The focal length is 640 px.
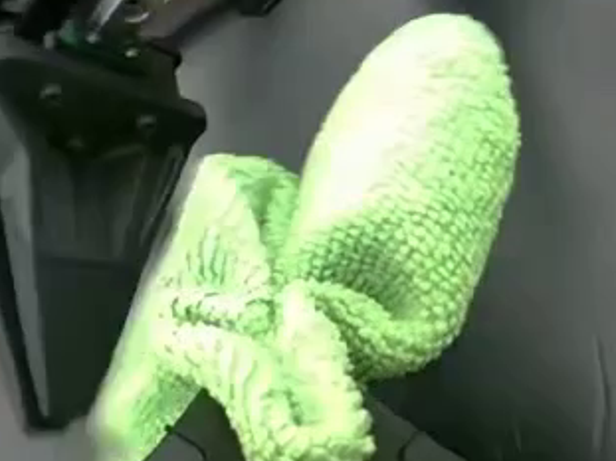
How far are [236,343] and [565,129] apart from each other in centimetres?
19.2

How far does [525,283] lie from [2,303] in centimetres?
15.7

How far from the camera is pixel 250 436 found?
0.071 m

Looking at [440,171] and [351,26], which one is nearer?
[440,171]

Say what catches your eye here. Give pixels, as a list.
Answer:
- green towel (321,428)

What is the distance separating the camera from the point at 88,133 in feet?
0.489

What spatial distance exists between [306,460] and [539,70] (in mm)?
237

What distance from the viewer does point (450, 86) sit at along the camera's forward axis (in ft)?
0.392

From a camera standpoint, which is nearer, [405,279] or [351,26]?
[405,279]

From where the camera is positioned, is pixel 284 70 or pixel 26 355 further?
pixel 284 70

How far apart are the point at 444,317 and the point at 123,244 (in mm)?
77

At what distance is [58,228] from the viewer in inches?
5.41

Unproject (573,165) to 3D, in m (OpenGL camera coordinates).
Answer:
(0.088, 0.022, -0.233)

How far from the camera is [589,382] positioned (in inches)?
7.23

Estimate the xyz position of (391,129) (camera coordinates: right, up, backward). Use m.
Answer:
(0.014, 0.017, -0.115)

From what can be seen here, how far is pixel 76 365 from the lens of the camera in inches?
5.16

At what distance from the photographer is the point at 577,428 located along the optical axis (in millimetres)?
177

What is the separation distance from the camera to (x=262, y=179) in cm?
11.7
